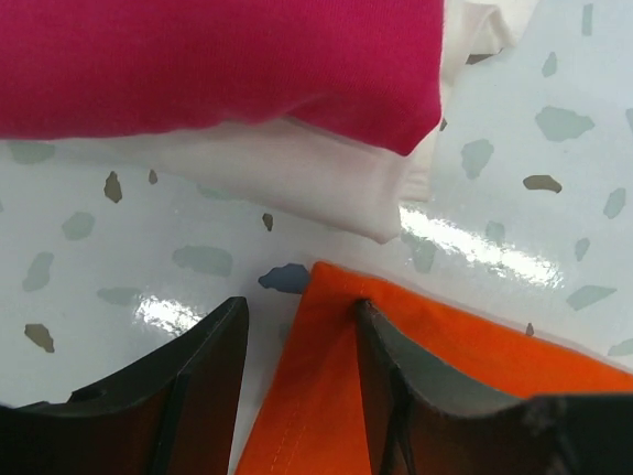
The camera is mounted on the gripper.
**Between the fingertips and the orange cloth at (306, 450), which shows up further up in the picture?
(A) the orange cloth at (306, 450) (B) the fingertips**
(B)

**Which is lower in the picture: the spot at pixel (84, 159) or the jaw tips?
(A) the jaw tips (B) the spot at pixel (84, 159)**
(A)

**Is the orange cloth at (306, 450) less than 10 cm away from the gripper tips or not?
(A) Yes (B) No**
(A)

